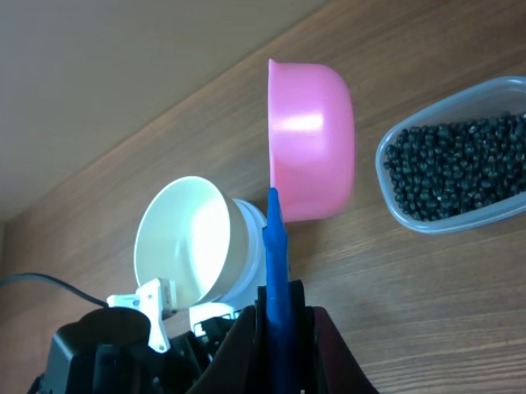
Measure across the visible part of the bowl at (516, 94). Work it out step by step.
True span ≈ 12.1 cm
Edges: (453, 95), (502, 218)
Apparent span = √((502 − 453)² + (218 − 95)²) = 132 px
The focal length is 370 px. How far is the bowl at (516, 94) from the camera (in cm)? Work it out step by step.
Distance = focal length × true span / apparent span = 370 × 12.1 / 132 = 33.9 cm
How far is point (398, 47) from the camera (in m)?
0.473
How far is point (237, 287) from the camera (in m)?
0.457
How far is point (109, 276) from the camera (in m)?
0.675
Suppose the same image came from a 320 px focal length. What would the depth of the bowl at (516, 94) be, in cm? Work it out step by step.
Distance = focal length × true span / apparent span = 320 × 12.1 / 132 = 29.3 cm
